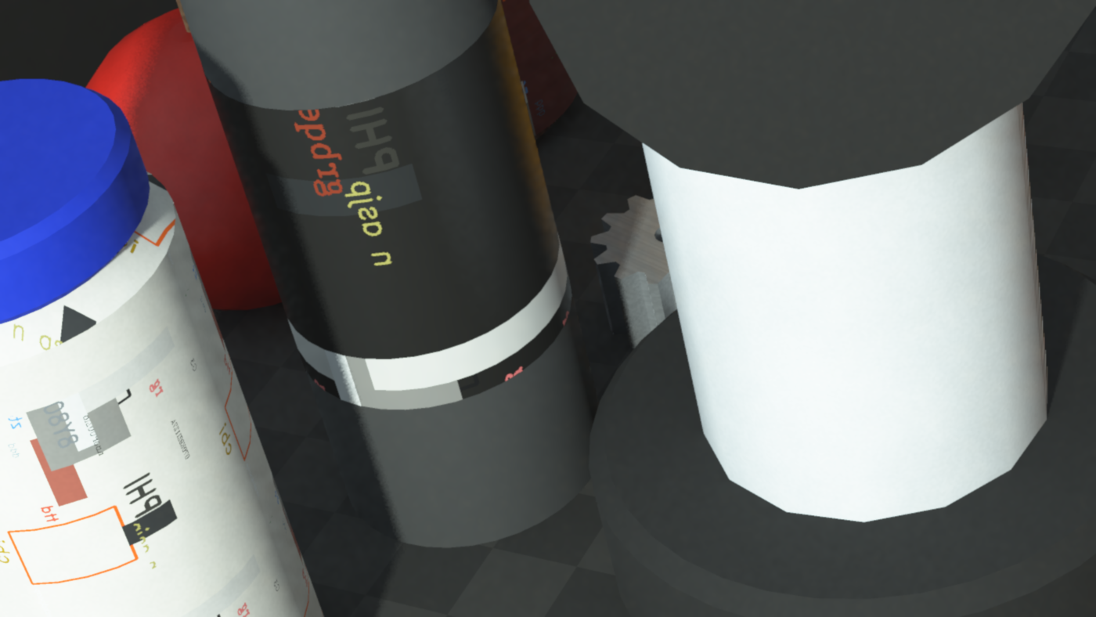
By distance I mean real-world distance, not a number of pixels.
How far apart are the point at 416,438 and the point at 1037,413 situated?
0.128 m

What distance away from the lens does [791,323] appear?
42.3 centimetres

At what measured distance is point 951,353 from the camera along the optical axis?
42.8cm

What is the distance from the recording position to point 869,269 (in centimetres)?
41.3

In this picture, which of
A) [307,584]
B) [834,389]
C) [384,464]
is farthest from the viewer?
[384,464]

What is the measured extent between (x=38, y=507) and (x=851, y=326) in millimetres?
145

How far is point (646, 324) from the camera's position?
555 millimetres

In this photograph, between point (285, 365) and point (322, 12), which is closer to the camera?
point (322, 12)

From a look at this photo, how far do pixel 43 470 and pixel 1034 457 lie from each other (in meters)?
0.184

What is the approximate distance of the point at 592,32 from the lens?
364 millimetres

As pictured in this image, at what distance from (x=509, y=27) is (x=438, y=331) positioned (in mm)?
147

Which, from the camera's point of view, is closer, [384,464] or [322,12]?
[322,12]

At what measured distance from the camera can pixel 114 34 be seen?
1193mm

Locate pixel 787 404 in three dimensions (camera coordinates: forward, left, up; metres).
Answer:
(0.436, -0.044, -0.017)

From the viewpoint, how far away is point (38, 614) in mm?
430

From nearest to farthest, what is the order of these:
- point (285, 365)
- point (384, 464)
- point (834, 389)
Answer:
point (834, 389) → point (384, 464) → point (285, 365)

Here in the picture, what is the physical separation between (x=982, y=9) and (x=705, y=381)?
113mm

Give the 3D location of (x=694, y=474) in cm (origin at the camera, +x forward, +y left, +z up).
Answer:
(46.8, -2.9, -3.3)

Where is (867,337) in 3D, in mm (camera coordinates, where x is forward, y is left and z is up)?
(422, -56, -5)

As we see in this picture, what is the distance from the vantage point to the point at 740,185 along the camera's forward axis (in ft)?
1.335

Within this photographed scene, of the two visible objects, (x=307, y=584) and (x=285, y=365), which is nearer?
(x=307, y=584)

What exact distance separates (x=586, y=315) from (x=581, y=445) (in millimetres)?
59

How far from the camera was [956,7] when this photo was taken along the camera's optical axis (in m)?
0.365
